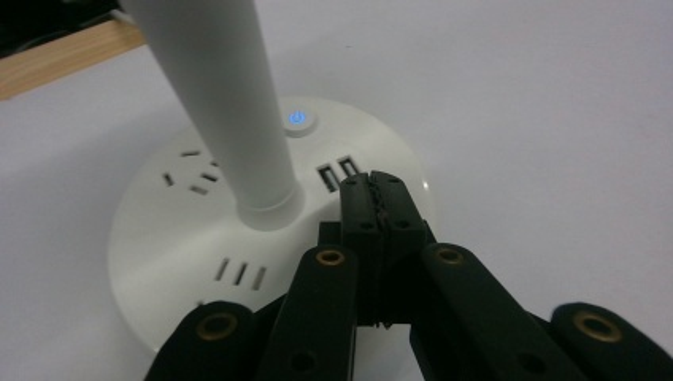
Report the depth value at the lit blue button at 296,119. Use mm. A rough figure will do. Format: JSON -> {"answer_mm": 144}
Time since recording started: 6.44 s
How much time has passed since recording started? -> 6.44 seconds have passed since recording started.
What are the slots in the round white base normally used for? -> They are normally used for plugging in electrical devices or charging cables.
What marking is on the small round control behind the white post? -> It has a glowing blue power symbol on it.
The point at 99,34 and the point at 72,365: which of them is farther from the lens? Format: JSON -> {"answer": "point at 99,34"}
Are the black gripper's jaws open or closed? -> Closed
